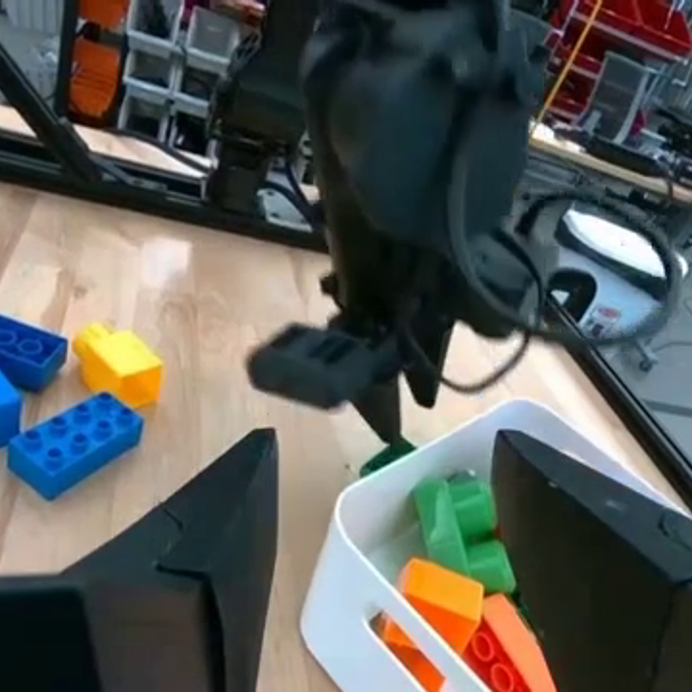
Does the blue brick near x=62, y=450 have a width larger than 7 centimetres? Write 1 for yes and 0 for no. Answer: 0
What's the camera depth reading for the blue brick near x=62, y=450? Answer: around 31.3 centimetres
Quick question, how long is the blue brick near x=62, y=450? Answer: around 6.2 centimetres
